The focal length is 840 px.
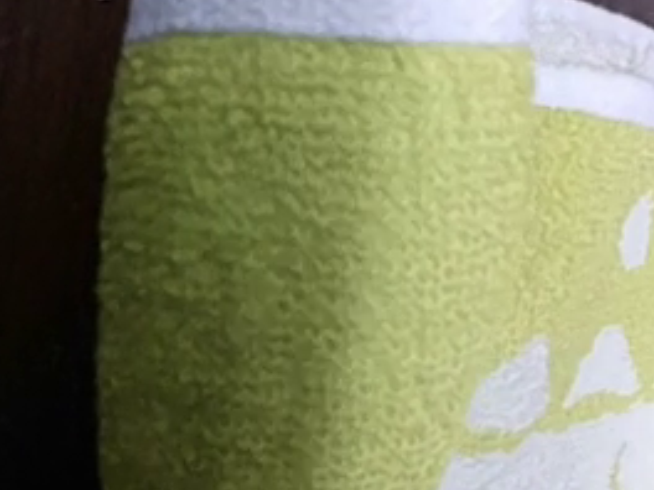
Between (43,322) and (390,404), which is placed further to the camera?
(43,322)

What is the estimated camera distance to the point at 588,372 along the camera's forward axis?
0.130 meters

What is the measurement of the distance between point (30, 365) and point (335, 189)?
0.047 metres

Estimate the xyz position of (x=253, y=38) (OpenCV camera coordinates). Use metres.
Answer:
(-0.005, -0.015, 0.061)

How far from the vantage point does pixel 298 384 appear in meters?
0.065

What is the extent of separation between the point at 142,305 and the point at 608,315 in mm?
90

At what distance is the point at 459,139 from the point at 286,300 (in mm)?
18

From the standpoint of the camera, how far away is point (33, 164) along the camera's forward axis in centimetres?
8.9

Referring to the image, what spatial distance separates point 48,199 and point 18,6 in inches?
0.87

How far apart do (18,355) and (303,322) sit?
4.2 cm

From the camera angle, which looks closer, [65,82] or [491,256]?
[491,256]

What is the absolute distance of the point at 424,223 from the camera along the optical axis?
0.064 m

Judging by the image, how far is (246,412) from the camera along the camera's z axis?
0.065 meters

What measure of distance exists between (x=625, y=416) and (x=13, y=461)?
0.099 meters

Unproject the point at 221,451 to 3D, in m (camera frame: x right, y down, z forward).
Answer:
(-0.008, 0.017, 0.066)

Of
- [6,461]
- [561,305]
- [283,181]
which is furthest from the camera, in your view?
[561,305]

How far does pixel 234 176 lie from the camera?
0.205 ft

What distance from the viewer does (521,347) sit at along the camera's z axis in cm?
11.9

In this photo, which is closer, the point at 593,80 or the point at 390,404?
the point at 390,404

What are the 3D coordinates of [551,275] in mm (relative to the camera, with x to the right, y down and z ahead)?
(33, 5, 122)

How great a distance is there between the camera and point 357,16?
0.060m

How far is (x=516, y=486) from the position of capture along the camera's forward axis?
12.1cm

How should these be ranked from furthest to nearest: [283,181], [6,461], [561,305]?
[561,305] > [6,461] > [283,181]
